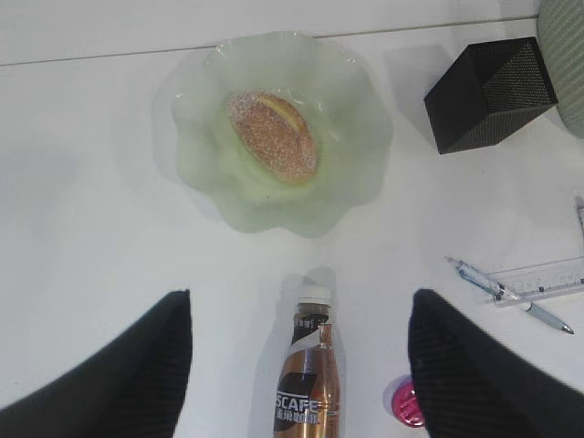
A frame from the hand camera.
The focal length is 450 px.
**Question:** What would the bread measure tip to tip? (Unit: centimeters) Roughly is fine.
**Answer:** 11

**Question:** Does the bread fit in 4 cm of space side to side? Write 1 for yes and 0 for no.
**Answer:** 0

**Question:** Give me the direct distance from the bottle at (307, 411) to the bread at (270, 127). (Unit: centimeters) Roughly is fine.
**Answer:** 25

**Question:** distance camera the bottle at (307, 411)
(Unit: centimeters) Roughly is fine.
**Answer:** 38

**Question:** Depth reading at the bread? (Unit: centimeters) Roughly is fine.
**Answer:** 43

